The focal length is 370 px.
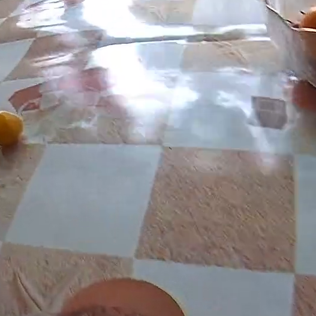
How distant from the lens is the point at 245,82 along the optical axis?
0.215 m

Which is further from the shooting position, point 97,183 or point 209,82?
point 209,82

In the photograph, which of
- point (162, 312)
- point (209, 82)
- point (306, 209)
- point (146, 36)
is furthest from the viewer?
point (146, 36)

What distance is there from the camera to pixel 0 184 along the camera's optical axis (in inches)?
7.39

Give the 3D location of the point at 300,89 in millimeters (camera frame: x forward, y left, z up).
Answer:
(205, -84, 43)

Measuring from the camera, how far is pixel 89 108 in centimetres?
21.8

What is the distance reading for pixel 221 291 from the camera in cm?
13.3

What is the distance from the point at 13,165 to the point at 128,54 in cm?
11.2

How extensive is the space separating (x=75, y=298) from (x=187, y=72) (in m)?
0.152

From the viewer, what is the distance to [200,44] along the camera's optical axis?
0.816ft

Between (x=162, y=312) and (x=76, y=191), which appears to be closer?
(x=162, y=312)

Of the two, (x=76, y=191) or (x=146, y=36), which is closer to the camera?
(x=76, y=191)

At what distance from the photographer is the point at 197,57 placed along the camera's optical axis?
0.780 ft

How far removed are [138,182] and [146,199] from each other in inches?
0.43

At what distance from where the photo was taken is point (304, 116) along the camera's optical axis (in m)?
0.190

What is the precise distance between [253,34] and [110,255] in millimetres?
188

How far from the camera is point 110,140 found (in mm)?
196

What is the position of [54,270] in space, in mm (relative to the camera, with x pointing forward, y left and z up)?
(149, 44, -48)

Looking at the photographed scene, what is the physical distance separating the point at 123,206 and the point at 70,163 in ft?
0.139

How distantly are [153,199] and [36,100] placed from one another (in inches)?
4.61

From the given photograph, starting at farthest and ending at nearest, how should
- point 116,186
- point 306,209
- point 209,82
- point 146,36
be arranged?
point 146,36
point 209,82
point 116,186
point 306,209

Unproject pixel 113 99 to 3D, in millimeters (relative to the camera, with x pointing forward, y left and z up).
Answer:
(220, 26, 36)

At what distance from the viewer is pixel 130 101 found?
0.707 ft
